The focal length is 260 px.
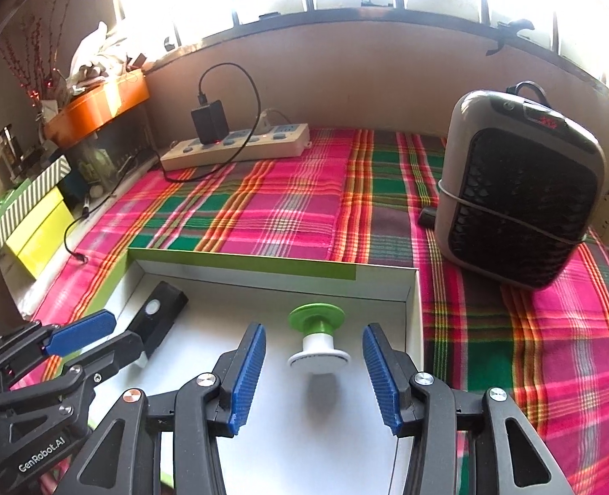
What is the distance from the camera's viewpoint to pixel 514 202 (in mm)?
115

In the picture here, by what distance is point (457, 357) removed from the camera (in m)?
0.13

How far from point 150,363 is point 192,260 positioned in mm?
85

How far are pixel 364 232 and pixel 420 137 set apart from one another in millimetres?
257

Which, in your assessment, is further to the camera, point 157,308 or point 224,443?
point 157,308

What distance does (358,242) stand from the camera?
21.1cm

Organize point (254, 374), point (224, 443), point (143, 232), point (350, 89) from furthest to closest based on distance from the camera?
point (350, 89)
point (143, 232)
point (224, 443)
point (254, 374)

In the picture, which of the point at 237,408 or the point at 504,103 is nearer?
the point at 237,408

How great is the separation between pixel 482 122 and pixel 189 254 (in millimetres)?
210

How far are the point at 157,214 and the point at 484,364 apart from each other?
36.8 cm

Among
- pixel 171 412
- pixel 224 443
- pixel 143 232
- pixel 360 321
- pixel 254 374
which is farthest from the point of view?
pixel 143 232

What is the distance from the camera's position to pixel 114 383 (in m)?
0.14

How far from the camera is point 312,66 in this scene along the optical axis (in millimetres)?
346

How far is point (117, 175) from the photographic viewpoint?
0.42 metres

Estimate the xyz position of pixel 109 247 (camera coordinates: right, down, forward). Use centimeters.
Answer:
(-25.0, -0.4, 26.4)

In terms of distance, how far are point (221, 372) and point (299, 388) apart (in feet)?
0.23

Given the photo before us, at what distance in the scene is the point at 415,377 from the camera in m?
0.07

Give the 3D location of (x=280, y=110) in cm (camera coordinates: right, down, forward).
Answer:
(-4.3, -24.1, 41.1)

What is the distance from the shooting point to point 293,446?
0.358 feet

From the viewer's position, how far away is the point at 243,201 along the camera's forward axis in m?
0.28

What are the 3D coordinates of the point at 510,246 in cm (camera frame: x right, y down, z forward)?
(13.4, -0.3, 13.0)

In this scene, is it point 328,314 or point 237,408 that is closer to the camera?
point 237,408

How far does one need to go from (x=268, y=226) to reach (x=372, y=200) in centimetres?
10.4
